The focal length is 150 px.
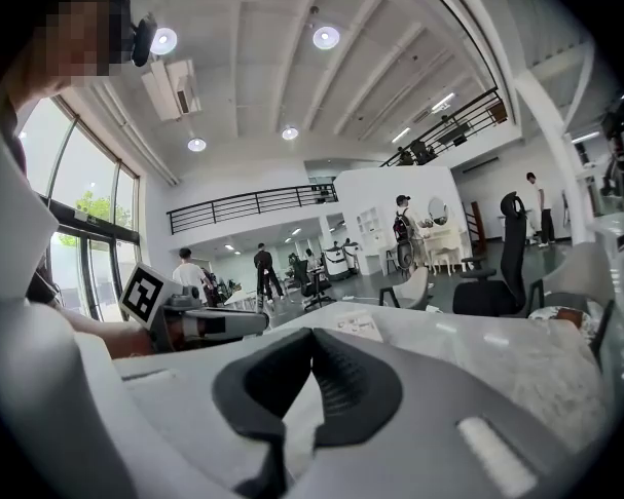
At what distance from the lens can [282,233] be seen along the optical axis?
20.379 ft

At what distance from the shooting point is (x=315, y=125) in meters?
5.638

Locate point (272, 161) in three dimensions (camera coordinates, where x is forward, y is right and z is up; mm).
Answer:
(5416, -1502, 3383)

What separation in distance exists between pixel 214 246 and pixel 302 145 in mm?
5470

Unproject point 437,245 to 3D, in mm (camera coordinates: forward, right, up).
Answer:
(2654, 2555, 78)

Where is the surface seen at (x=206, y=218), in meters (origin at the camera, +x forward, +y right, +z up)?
(4.560, -3.539, 1.055)

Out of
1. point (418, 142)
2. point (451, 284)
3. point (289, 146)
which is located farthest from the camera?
point (289, 146)

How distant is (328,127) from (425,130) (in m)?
4.599

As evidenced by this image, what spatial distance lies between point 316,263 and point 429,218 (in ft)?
12.499

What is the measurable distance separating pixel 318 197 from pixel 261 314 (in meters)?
6.193

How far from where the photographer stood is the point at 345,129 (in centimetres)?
610.6

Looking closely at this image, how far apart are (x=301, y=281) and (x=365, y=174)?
3787mm

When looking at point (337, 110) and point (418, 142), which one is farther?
point (337, 110)

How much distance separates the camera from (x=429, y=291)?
221.0 centimetres

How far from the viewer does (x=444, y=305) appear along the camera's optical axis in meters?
1.650

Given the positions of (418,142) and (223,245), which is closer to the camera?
(418,142)

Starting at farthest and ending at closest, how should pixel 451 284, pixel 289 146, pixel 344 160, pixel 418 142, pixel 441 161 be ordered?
1. pixel 344 160
2. pixel 289 146
3. pixel 418 142
4. pixel 441 161
5. pixel 451 284

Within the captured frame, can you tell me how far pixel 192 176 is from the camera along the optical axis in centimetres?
446.5

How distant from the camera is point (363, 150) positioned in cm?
680.3

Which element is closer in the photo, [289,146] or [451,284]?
[451,284]

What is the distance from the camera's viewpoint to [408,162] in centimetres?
478.4

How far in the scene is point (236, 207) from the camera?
193.22 inches

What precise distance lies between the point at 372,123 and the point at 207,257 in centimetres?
952.4
